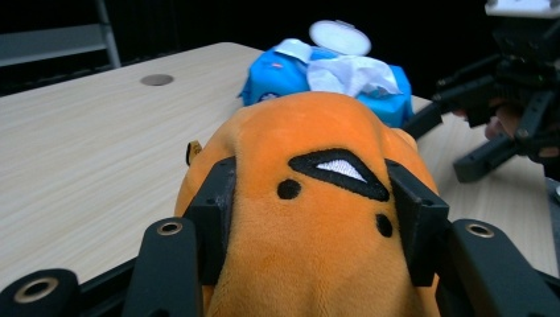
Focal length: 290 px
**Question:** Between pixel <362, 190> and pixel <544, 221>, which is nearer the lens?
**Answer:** The nearer one is pixel <362, 190>.

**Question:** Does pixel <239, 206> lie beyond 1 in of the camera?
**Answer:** yes

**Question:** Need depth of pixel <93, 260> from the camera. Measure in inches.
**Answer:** Looks like 7.8 in.

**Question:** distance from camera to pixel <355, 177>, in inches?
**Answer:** About 3.4 in from the camera.

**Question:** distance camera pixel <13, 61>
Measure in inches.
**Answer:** About 59.7 in from the camera.

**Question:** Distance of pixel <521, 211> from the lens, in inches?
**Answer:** That's 10.7 in.

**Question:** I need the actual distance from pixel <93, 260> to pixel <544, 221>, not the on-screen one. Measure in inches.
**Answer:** That's roughly 15.1 in.

